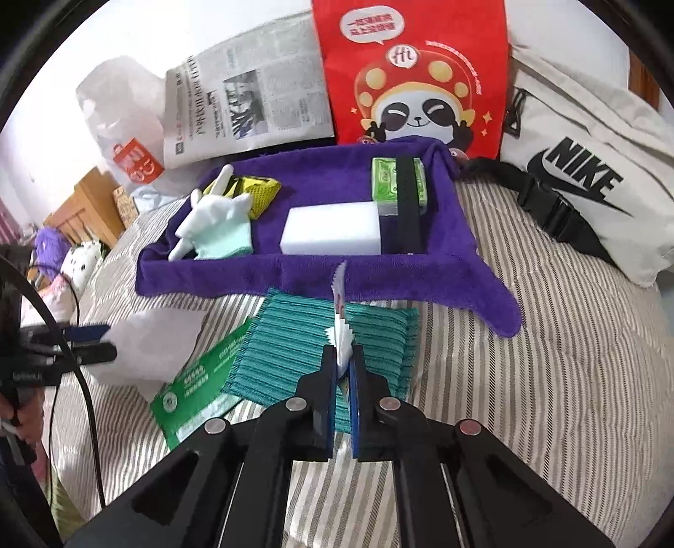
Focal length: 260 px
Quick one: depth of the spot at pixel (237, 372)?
About 16.3 cm.
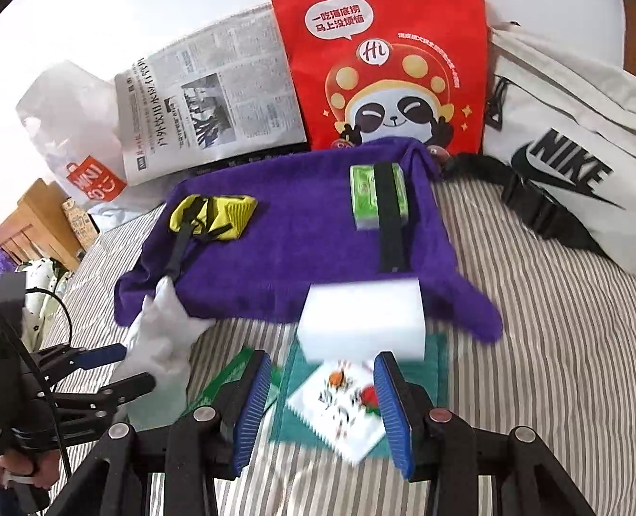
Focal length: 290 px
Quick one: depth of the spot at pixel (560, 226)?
About 22.6 cm.
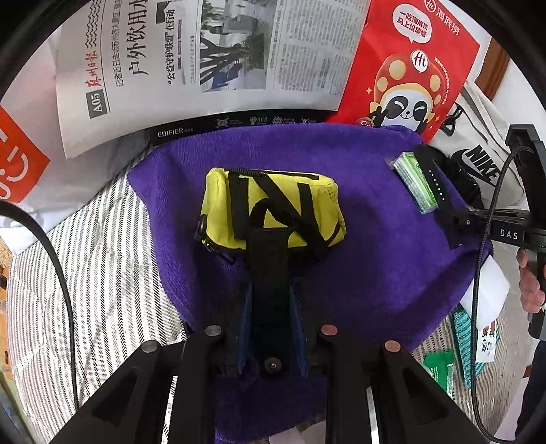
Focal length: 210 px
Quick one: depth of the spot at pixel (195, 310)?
About 9.3 cm.
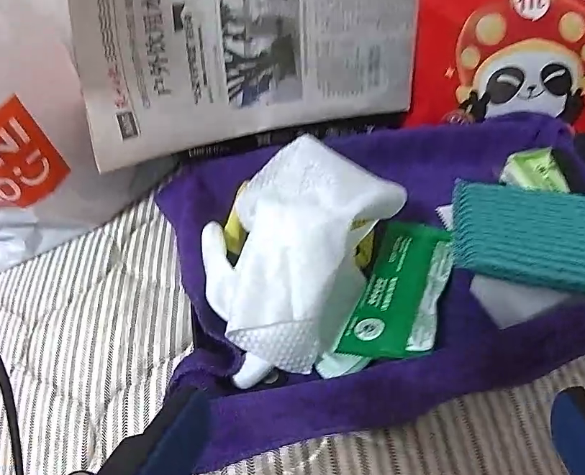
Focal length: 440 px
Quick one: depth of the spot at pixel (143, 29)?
About 29.5 cm.
